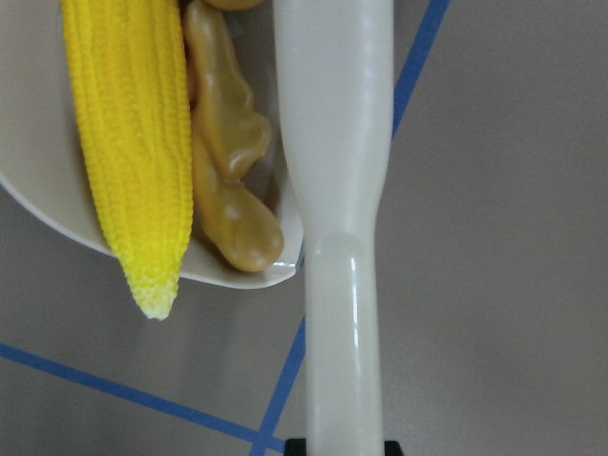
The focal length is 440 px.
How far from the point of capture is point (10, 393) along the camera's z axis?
30.6cm

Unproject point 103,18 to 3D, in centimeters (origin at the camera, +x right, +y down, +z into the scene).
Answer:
(-8.9, -9.1, 19.2)

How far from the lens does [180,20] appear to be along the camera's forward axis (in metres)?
0.20

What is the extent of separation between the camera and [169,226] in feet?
0.68

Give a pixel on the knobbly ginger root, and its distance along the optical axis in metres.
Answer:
(228, 171), 0.217 metres

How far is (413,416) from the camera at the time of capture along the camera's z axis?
294 mm

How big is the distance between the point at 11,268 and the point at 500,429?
339 millimetres

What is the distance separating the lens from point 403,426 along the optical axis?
296 millimetres

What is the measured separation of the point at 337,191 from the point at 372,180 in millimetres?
12

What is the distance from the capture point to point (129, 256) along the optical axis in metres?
0.21

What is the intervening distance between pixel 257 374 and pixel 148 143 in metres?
0.17

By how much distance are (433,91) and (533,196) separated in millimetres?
85

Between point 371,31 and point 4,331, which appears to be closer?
point 371,31

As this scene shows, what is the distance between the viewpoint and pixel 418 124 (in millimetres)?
250

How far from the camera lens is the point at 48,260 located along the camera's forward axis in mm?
282

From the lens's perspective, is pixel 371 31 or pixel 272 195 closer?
pixel 371 31

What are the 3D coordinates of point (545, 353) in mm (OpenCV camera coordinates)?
(153, 81, 279)

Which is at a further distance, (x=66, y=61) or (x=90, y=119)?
(x=66, y=61)
